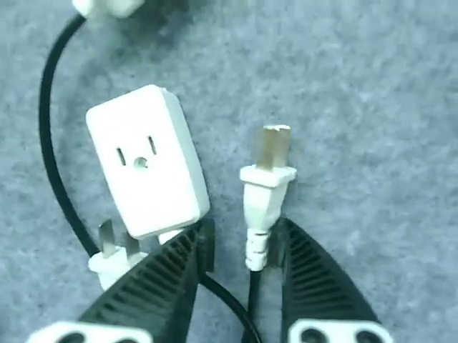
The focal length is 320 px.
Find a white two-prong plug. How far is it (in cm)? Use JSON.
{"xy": [266, 179], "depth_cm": 11.2}
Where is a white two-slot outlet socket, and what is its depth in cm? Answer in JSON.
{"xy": [139, 130], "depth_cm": 10.9}
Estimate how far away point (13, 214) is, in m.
0.142
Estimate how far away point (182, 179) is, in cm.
11.1
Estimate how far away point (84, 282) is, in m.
0.143
